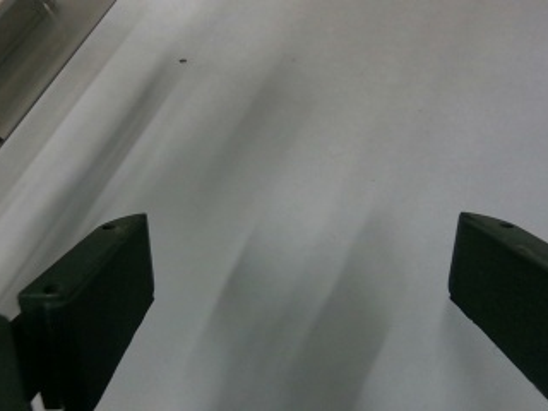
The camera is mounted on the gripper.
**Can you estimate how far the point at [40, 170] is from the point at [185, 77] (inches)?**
Approximately 3.0 inches.

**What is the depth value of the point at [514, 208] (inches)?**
Maybe 5.3 inches.

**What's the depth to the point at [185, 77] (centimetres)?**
Around 17.2 centimetres.

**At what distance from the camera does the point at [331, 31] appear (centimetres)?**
Looks like 17.4 centimetres.

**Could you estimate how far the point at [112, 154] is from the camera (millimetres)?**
That's 160 millimetres.

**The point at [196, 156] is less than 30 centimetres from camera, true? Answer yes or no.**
yes

